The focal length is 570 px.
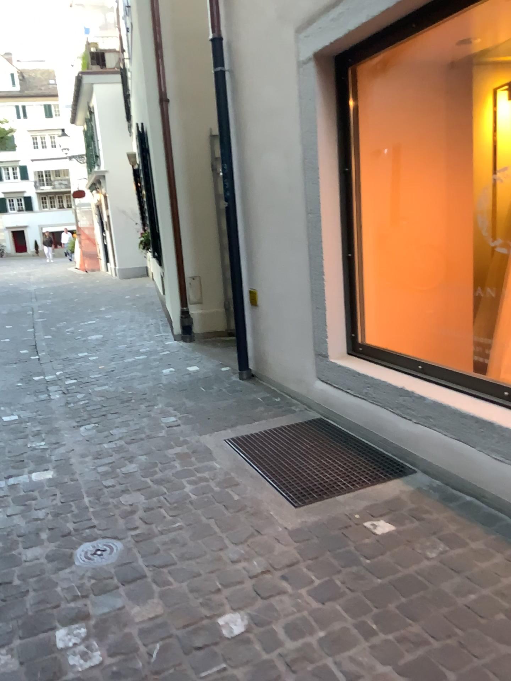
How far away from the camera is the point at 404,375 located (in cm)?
286

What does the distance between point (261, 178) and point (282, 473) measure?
2049 mm

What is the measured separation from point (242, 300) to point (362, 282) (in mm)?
1258

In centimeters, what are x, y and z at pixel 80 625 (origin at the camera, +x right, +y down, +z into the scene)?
(-55, 93, 179)

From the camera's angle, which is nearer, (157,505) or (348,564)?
(348,564)

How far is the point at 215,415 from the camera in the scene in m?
3.73

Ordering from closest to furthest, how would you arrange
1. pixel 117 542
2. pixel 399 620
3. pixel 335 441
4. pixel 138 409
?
1. pixel 399 620
2. pixel 117 542
3. pixel 335 441
4. pixel 138 409

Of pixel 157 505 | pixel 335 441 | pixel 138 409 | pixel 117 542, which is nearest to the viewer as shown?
pixel 117 542

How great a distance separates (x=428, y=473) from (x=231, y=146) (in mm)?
2734

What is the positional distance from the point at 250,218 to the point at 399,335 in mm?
1389

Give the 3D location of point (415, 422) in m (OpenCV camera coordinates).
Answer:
(0.76, 0.42, 2.67)

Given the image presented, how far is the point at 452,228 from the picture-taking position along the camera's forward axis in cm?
356

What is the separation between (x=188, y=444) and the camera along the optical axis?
3260mm

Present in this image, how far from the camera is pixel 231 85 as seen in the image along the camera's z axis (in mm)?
4160

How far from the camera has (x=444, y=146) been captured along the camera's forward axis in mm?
3406

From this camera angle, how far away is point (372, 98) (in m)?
3.19

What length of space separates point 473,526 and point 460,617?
1.72 feet

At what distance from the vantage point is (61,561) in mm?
2146

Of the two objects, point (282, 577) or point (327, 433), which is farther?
point (327, 433)

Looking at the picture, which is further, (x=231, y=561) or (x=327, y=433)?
(x=327, y=433)

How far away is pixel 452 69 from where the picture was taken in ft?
11.0

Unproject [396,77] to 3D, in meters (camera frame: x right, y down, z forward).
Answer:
(0.81, -1.45, 3.21)

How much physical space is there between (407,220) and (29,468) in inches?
101
